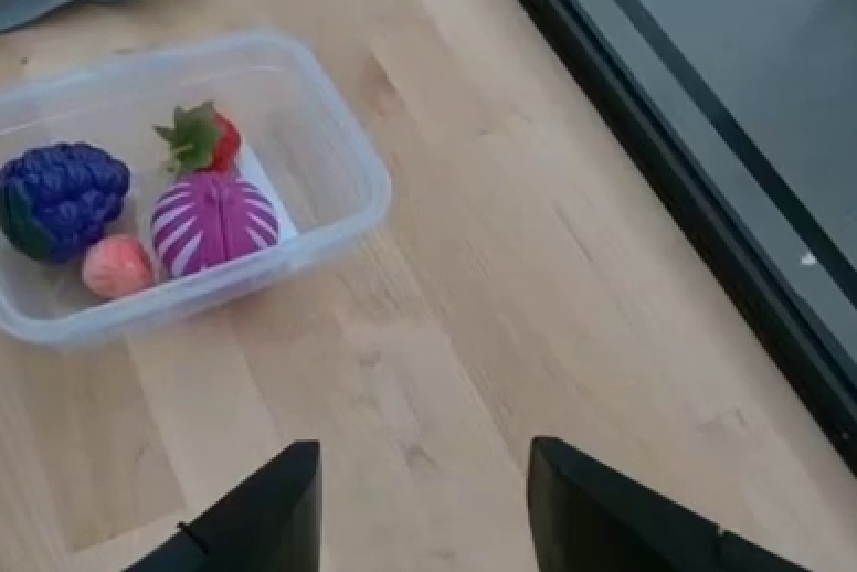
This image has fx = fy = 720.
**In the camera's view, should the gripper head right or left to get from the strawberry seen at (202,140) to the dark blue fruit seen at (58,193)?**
left

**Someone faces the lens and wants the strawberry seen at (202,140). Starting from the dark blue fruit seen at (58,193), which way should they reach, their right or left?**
left

